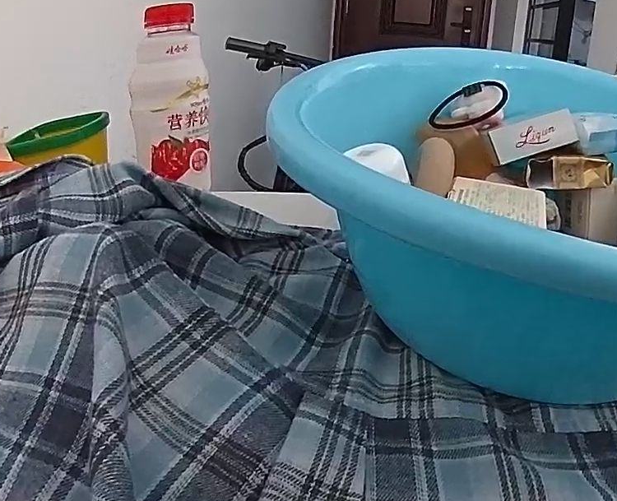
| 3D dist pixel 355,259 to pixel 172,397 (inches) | 4.1 |
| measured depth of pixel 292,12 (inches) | 101.5 |
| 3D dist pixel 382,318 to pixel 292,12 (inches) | 105.5 |
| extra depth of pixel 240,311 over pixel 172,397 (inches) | 3.0 |
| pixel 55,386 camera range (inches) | 7.3 |
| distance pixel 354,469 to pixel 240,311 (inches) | 4.5 |
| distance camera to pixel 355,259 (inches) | 9.4 |
